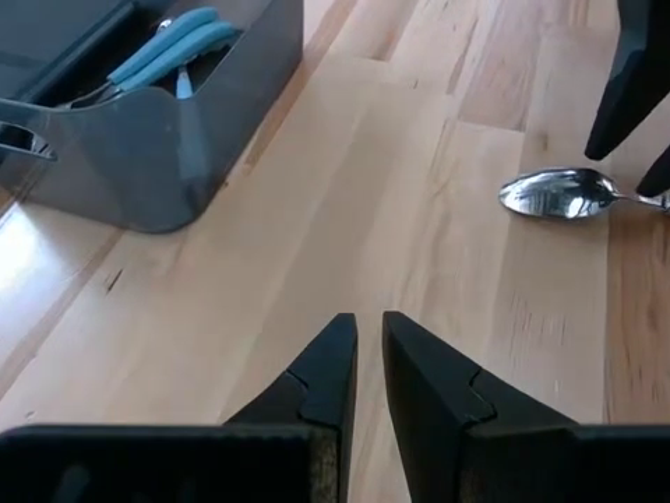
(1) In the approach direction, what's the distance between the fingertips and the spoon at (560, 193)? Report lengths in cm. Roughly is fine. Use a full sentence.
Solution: In the gripper's forward direction, the gap from the tips to the spoon at (560, 193) measures 12 cm.
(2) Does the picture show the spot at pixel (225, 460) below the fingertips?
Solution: Yes.
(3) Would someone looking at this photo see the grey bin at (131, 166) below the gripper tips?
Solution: No.
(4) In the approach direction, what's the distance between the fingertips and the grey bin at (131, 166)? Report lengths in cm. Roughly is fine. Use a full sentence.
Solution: In the gripper's forward direction, the gap from the tips to the grey bin at (131, 166) measures 9 cm.
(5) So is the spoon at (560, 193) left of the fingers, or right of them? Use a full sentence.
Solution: Relative to the gripper, the spoon at (560, 193) is on the right.
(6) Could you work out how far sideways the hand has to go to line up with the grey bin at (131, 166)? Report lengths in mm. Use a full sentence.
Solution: For the fingers to line up with the grey bin at (131, 166), the hand should shift 91 mm to the left.
